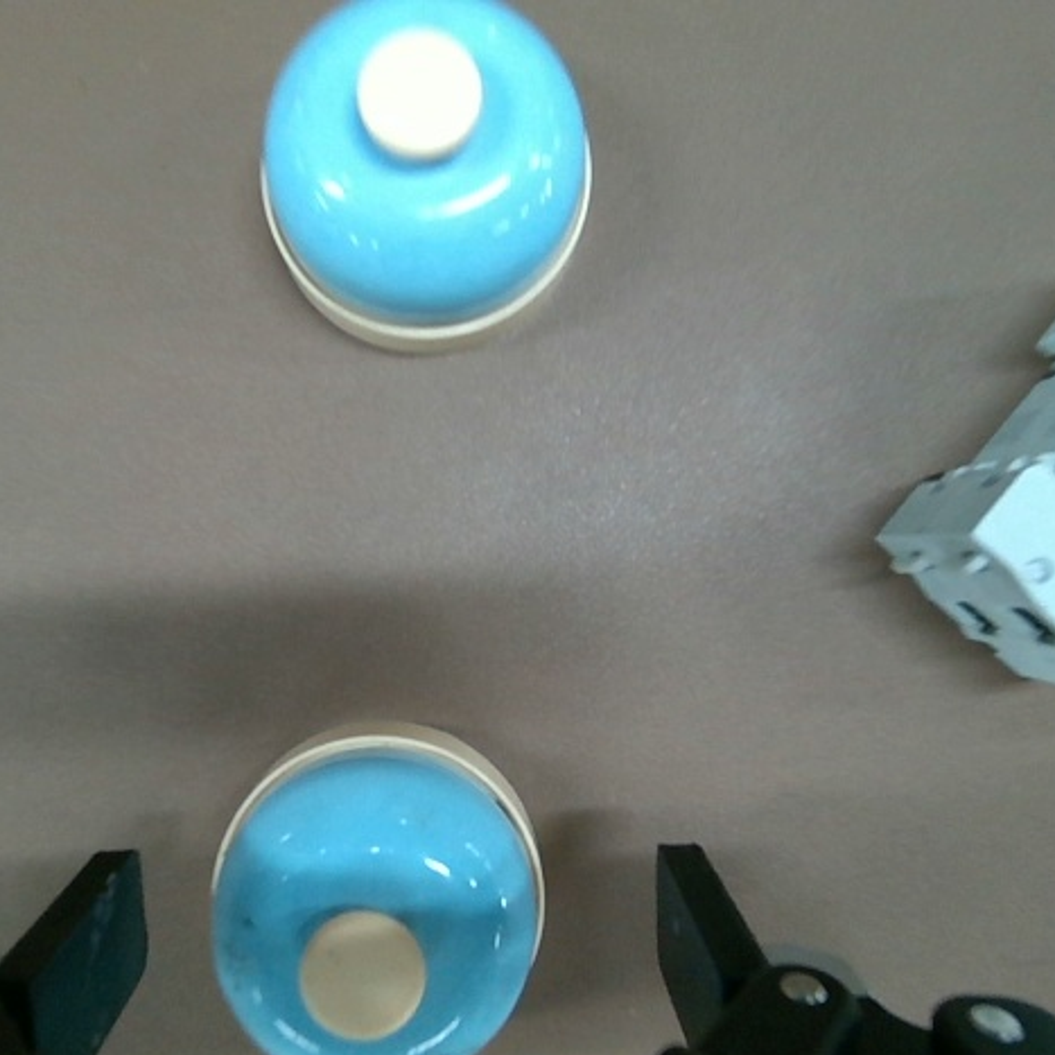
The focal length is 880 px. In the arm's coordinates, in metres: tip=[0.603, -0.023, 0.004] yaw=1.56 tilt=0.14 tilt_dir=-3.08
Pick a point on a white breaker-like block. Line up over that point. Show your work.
White breaker-like block: pixel (1042, 543)
Going straight down, the gripper lands at: (399, 864)
Gap right in the picture ≈ 0.107 m
Gap up in the picture ≈ 0.057 m
Picture right, in the arm's axes = (cos(yaw), sin(yaw)) = (cos(1.56), sin(1.56)) = (0.011, 1.000)
Picture up, in the arm's axes = (-sin(yaw), cos(yaw)) = (-1.000, 0.011)
Move = gap right * picture right + gap up * picture up = 0.107 * (0.011, 1.000) + 0.057 * (-1.000, 0.011) = (-0.056, 0.108) m
New position = tip + move = (0.603, -0.023) + (-0.056, 0.108) = (0.547, 0.085) m
Length of the move = sqrt((-0.056)^2 + 0.108^2) = 0.122 m
Lined up to begin with (within 0.02 m)? 0.122 >= 0.02, so no
